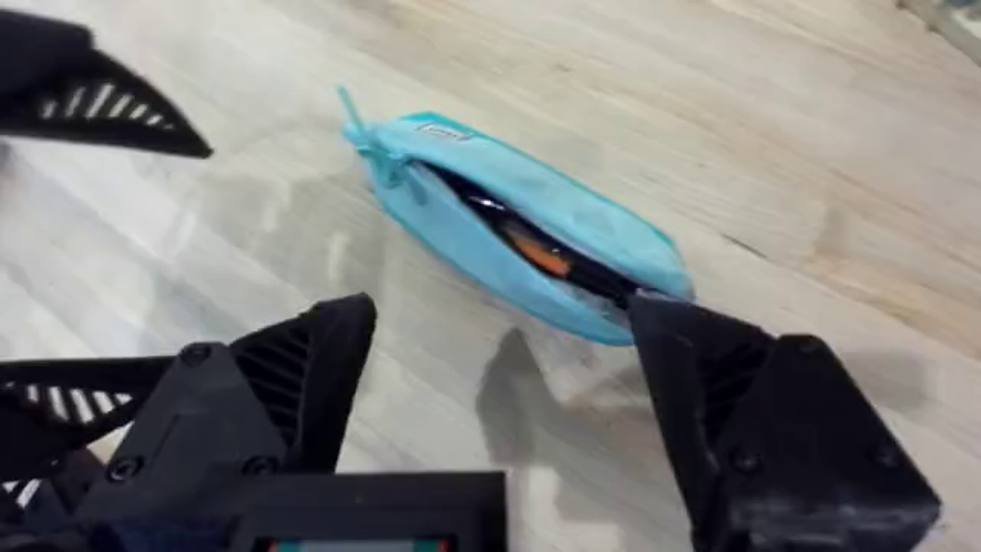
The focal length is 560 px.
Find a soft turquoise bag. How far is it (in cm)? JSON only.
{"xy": [417, 146], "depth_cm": 30.3}
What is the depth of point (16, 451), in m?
0.212
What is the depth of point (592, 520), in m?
0.341
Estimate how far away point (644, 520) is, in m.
0.334
